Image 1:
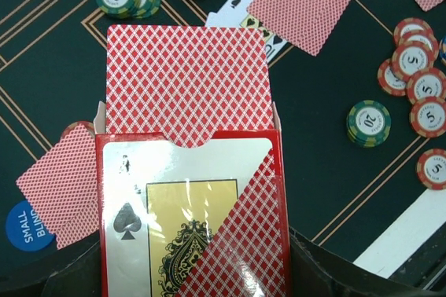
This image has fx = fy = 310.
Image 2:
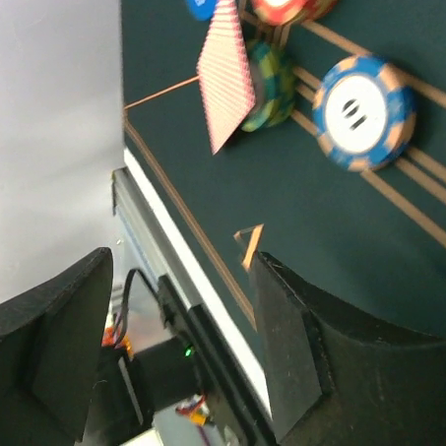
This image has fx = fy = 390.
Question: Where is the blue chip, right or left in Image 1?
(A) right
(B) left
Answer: (B)

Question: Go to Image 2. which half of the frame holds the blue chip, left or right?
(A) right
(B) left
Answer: (A)

